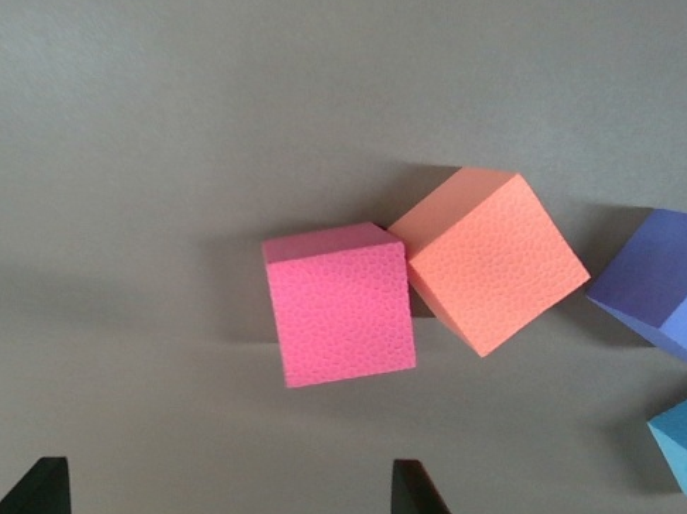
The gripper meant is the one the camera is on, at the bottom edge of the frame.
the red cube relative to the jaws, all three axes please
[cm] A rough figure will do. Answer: It needs 4 cm right, 5 cm up and 8 cm forward.
